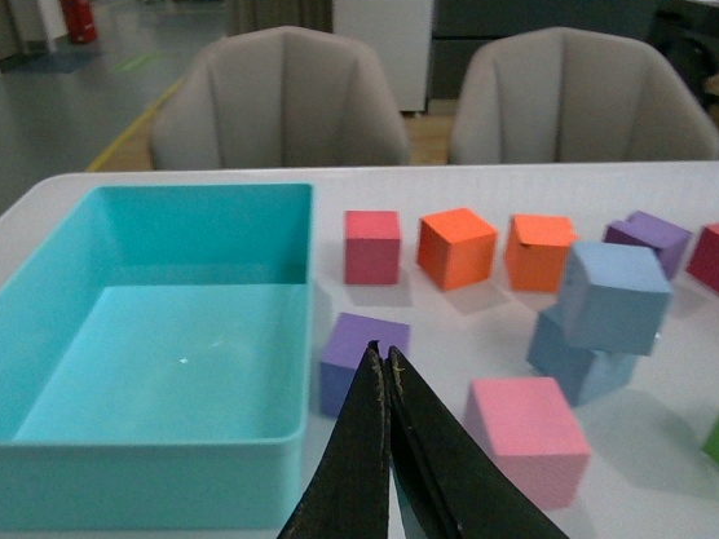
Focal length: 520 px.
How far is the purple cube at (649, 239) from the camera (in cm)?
51.3
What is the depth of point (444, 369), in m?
0.460
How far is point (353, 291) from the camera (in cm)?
55.9
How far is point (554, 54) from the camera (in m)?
1.010
